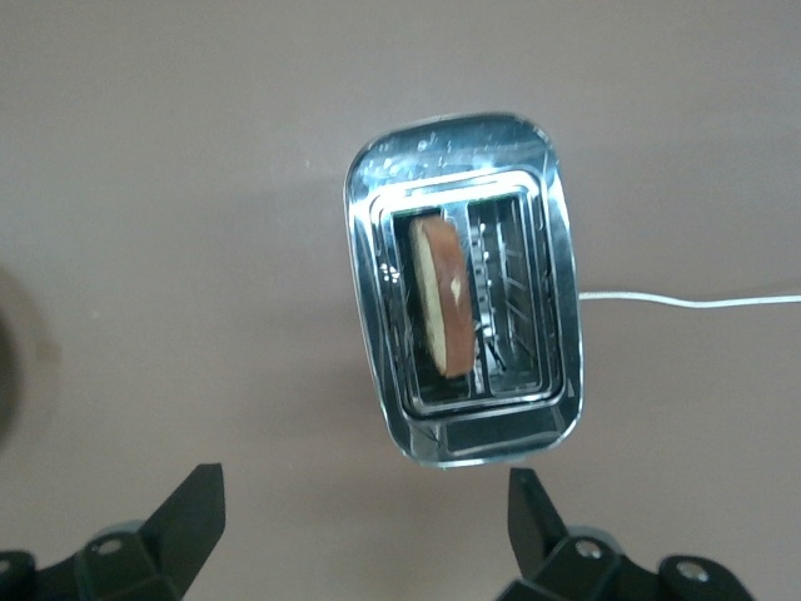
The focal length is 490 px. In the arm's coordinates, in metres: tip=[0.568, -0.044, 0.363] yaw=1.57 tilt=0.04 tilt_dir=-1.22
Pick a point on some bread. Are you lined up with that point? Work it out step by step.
Bread: at (441, 269)
Spot straight below the gripper: (396, 352)
Gap right in the picture ≈ 0.030 m
Gap up in the picture ≈ 0.062 m
Picture right, in the arm's axes = (cos(yaw), sin(yaw)) = (cos(1.57), sin(1.57)) = (0.001, 1.000)
Picture up, in the arm's axes = (-sin(yaw), cos(yaw)) = (-1.000, 0.001)
Move = gap right × picture right + gap up × picture up = 0.030 × (0.001, 1.000) + 0.062 × (-1.000, 0.001) = (-0.062, 0.030) m
Goal = tip + move = (0.568, -0.044) + (-0.062, 0.030) = (0.506, -0.014) m
Length of the move = √((-0.062)² + 0.030²) = 0.069 m
Lined up (within 0.02 m)? 0.069 ≥ 0.02, so no
